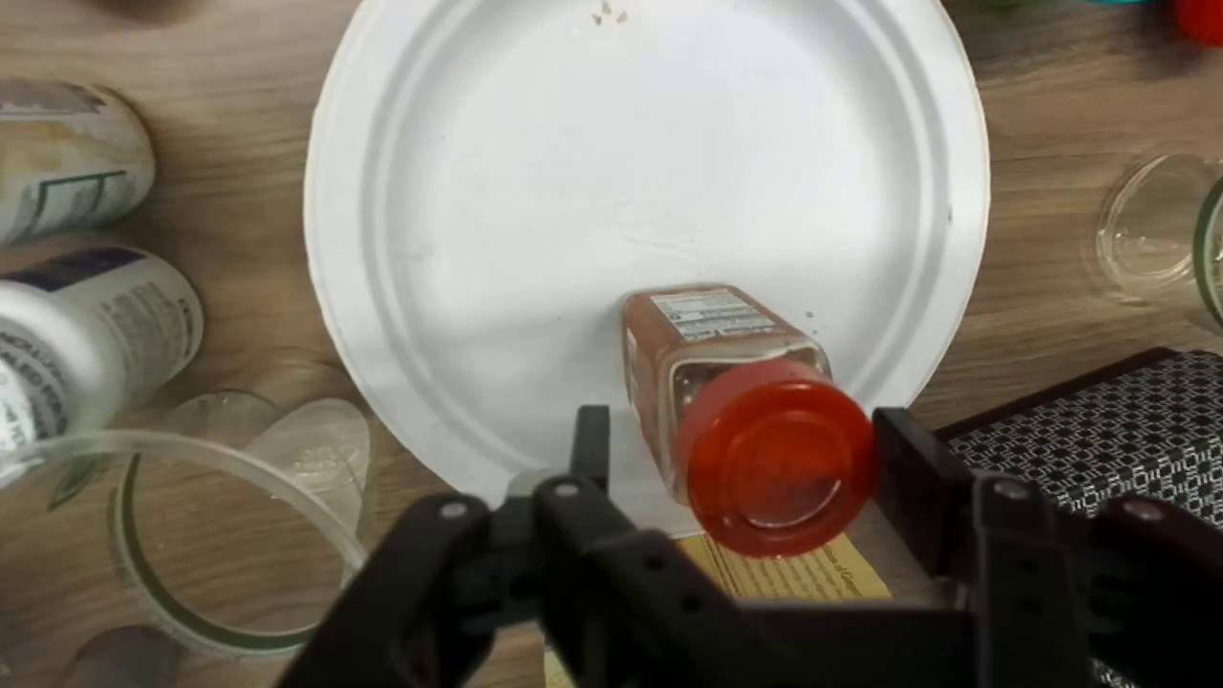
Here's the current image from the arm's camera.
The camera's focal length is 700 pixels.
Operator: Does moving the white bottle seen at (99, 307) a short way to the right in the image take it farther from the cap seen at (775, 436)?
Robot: no
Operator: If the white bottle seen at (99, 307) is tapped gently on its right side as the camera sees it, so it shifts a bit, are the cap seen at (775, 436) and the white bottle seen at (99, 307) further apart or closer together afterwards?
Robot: further apart
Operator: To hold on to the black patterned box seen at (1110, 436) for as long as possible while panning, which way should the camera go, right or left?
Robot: right
